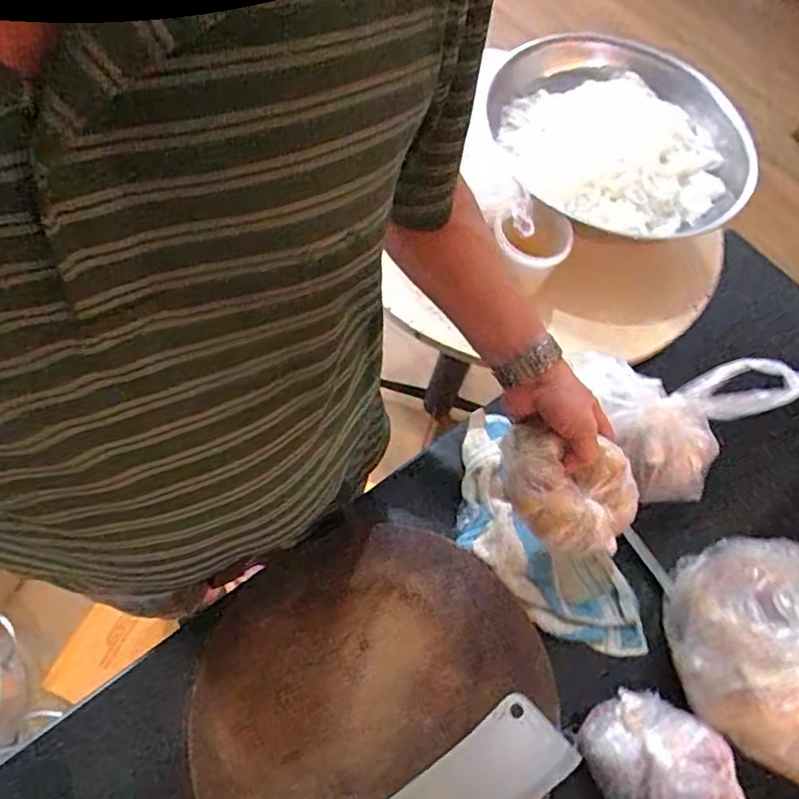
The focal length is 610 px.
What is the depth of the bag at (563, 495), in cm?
60.3
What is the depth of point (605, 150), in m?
0.76
